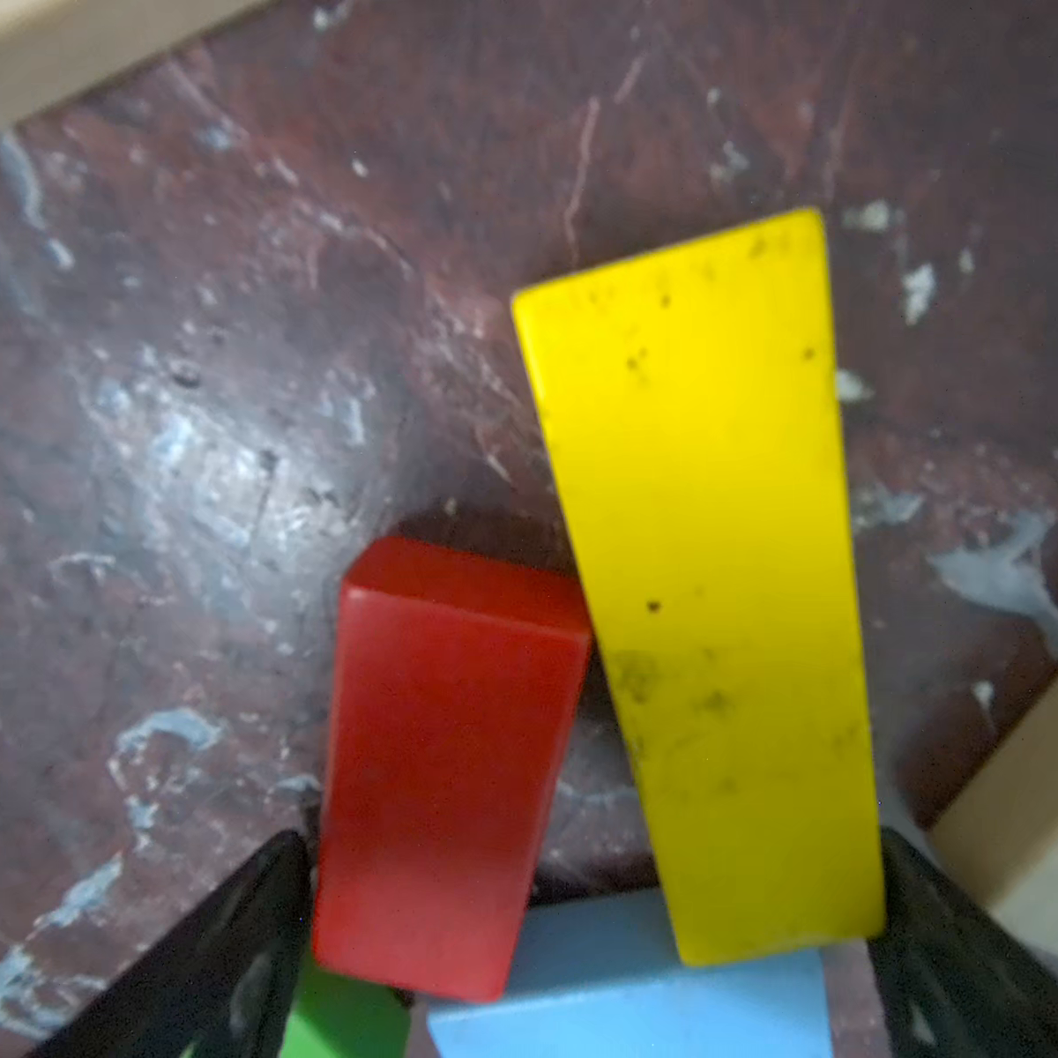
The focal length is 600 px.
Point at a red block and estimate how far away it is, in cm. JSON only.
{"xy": [463, 633], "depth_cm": 6.6}
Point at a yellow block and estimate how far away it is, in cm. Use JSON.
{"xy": [680, 350], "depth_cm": 5.8}
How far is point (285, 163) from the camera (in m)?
0.065
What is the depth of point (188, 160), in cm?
6.5
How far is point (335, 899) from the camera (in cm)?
8.1
